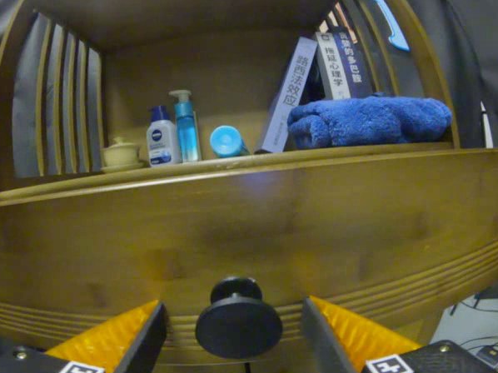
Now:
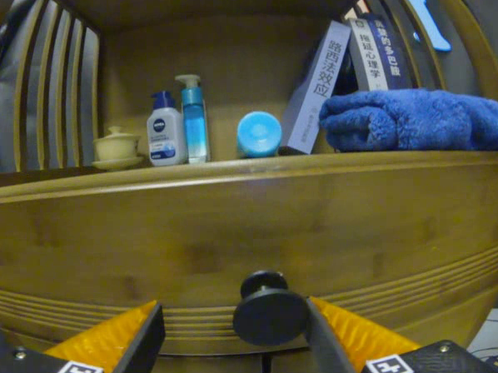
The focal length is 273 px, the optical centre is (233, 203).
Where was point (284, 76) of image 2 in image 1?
[264, 87]
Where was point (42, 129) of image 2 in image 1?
[57, 139]
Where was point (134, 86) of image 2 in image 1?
[134, 100]
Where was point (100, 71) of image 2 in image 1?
[103, 87]
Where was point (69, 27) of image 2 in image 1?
[74, 47]
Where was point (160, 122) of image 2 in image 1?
[157, 133]
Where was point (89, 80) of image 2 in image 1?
[94, 95]
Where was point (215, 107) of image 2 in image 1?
[204, 118]
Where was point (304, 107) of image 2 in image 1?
[275, 116]
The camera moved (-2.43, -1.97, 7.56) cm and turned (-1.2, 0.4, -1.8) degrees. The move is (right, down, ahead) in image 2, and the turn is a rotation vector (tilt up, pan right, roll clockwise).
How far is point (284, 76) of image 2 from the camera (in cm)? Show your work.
Match in image 1: (264, 87)
Lens distortion: too large to triangulate
Estimated depth ~ 48.1 cm
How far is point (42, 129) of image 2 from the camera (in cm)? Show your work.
Match in image 1: (57, 139)
Lens distortion: too large to triangulate
Estimated depth ~ 29.5 cm
